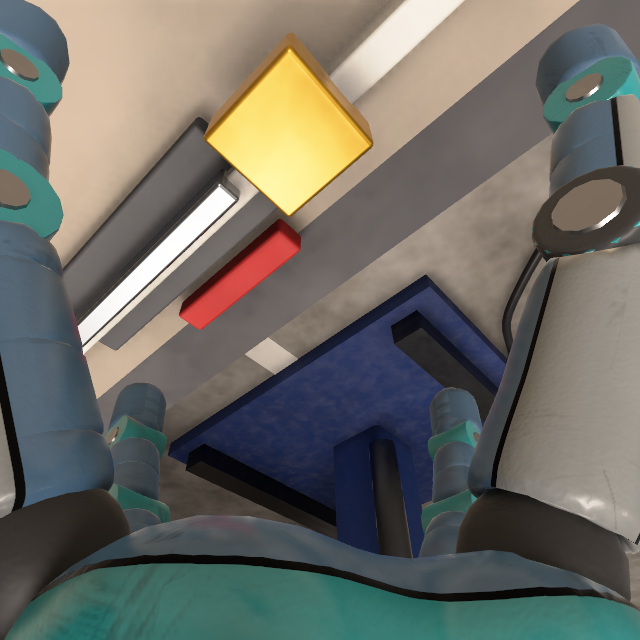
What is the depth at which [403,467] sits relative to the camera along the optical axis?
5.973 feet

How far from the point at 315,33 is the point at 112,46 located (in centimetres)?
7.8

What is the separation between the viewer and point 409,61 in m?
0.188

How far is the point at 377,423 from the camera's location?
72.68 inches

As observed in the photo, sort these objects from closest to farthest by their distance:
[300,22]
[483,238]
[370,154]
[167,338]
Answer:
1. [300,22]
2. [370,154]
3. [167,338]
4. [483,238]

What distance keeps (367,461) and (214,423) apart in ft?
1.987

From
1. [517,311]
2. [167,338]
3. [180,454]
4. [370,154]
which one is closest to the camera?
[370,154]

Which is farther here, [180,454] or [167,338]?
[180,454]

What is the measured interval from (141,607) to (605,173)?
0.069 metres

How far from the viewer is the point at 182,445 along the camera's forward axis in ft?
6.330

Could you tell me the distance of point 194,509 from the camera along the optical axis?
7.925 feet

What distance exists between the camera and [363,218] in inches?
9.25

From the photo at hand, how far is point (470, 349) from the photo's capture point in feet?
5.175

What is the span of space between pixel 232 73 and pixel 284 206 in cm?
5.8

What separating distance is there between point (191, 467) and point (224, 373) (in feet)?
1.495

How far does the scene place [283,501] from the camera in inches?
82.17

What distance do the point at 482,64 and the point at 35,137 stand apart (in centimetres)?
17.8

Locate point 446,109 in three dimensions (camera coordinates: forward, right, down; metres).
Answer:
(0.201, 0.054, -0.089)

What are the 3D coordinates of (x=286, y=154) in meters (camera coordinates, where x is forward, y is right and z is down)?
(0.175, -0.012, -0.061)

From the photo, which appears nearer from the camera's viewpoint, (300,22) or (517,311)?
(300,22)

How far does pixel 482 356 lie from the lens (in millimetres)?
1601

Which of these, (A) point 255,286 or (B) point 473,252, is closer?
(A) point 255,286

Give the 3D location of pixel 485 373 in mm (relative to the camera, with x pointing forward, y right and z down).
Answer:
(1659, 579, 187)
